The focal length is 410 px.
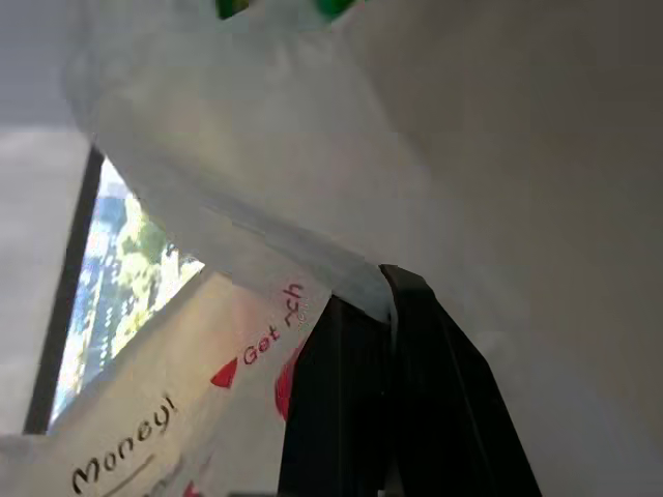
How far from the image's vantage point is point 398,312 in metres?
0.074

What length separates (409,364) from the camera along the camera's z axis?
0.065 meters

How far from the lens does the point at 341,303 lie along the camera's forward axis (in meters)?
0.074

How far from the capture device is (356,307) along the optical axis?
76 mm

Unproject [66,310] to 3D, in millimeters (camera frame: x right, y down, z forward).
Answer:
(-513, 120, 778)

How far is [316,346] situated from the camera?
2.86 inches

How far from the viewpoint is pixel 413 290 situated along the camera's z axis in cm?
7.7

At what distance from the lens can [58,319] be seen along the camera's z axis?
772 mm

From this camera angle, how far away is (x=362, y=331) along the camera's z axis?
0.073 m

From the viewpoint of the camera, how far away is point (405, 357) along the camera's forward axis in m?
0.066

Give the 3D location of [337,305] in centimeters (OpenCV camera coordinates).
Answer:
(0.1, 1.0, 7.3)
